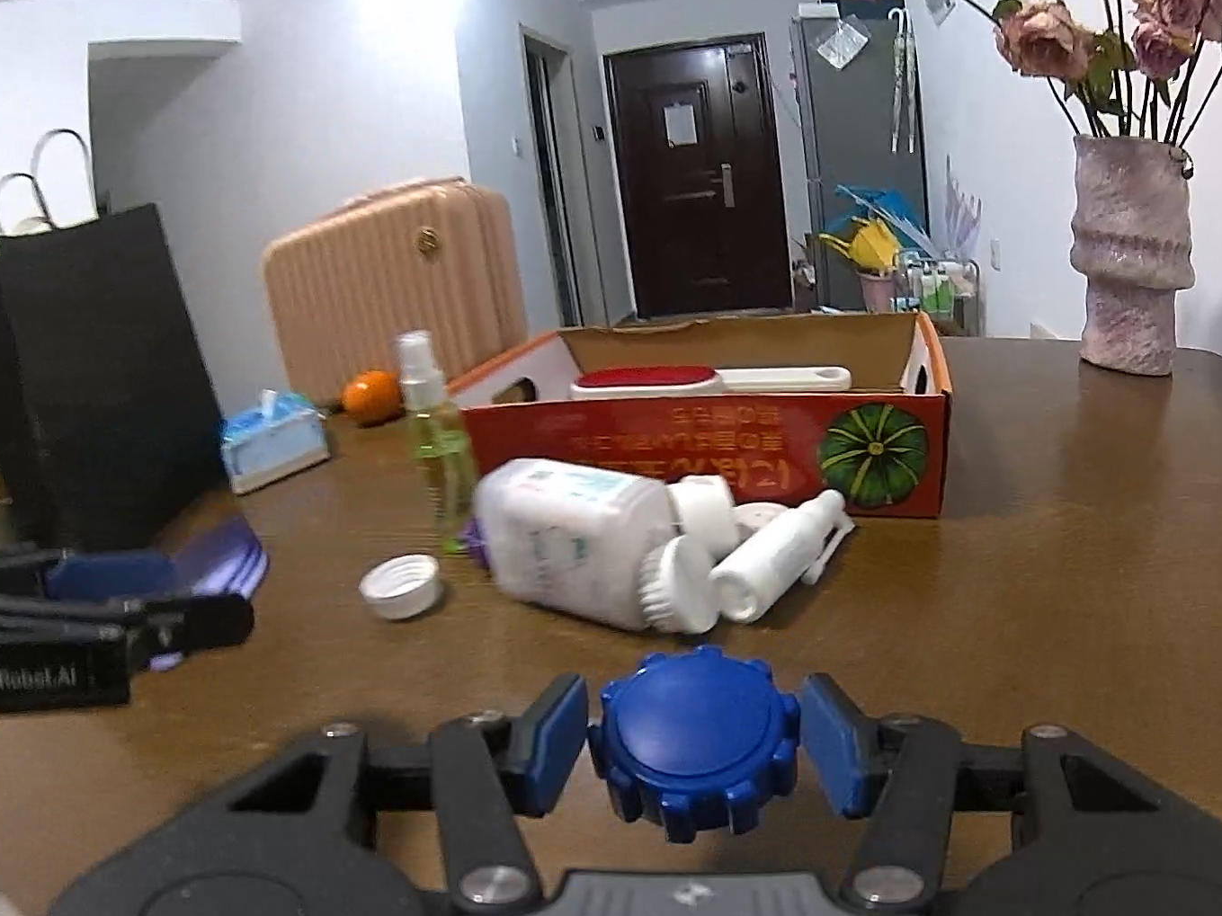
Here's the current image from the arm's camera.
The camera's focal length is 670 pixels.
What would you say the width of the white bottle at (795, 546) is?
About 2.7 centimeters
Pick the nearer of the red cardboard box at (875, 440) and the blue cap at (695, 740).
The blue cap
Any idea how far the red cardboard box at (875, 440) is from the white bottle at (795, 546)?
About 7.8 centimeters
